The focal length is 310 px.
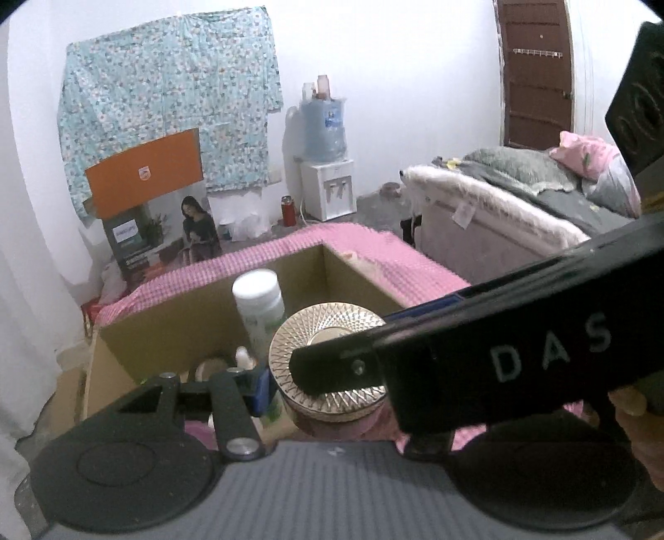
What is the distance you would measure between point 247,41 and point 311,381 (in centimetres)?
202.2

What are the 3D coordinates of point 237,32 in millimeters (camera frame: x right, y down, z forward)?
(-590, -1475, 1341)

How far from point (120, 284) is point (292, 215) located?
110.4cm

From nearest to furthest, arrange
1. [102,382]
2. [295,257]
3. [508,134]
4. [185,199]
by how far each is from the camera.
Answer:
[102,382] < [295,257] < [185,199] < [508,134]

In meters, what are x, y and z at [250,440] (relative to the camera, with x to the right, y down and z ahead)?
(-0.020, 0.037, 0.063)

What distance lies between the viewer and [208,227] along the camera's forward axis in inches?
47.53

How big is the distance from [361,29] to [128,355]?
2.26 metres

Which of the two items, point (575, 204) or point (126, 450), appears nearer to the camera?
point (126, 450)

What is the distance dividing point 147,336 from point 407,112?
7.571ft

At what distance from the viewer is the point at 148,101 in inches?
51.68

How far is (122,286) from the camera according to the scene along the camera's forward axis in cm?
122.0

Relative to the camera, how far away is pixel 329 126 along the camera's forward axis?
1.66 metres

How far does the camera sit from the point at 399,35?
1.73 m

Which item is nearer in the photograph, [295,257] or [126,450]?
[126,450]

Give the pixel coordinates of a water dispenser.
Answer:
[328,187]

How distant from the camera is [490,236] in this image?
0.68 metres

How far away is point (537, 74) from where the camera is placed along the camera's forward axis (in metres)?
1.92

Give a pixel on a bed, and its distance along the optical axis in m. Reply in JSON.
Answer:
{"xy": [519, 208], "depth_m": 0.586}

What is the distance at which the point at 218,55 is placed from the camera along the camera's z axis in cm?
136.9

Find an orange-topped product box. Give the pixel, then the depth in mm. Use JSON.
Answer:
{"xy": [145, 179], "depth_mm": 963}
